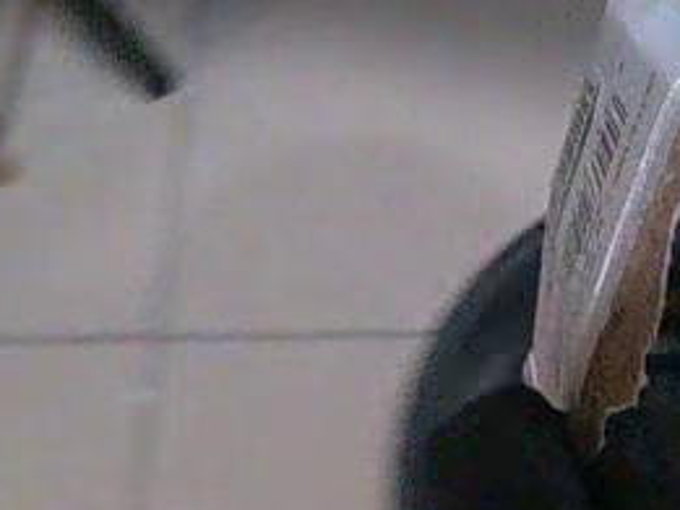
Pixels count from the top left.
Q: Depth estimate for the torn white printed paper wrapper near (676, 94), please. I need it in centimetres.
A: ~7.9cm.
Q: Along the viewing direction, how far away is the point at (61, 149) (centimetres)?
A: ~84.5cm.
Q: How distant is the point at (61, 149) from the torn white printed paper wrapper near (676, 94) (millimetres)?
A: ~803mm.
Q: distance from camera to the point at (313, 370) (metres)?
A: ~0.723m.
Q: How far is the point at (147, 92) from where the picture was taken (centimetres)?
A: ~83.4cm.
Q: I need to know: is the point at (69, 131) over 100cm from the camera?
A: No.
